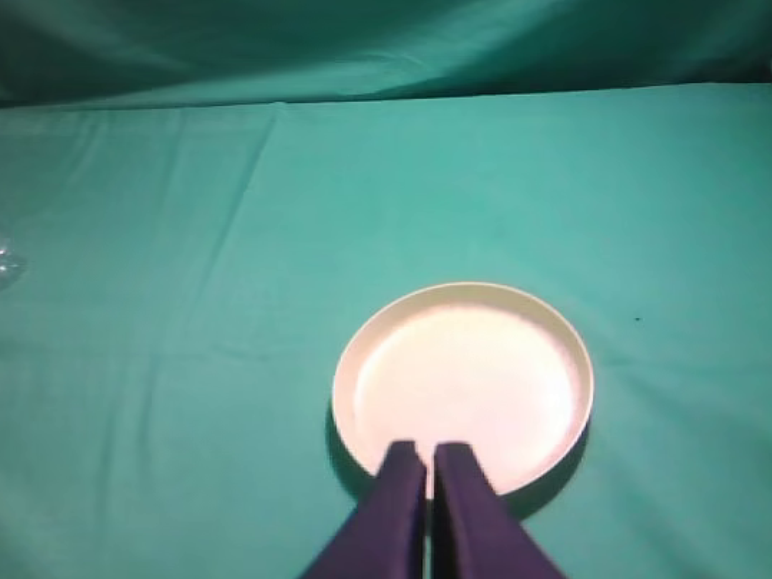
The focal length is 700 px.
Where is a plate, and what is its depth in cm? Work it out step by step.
Pixel: (479, 364)
Endpoints: (332, 394), (594, 383)
Span in pixels = sqrt((594 - 332)^2 + (394 - 383)^2) = 262 px
Physical span: about 18.3 cm
Depth = focal length * physical span / span in pixels = 700 * 18.3 / 262 = 48.9 cm
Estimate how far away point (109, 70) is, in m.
0.837
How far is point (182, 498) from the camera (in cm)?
48.6
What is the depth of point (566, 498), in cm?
45.1
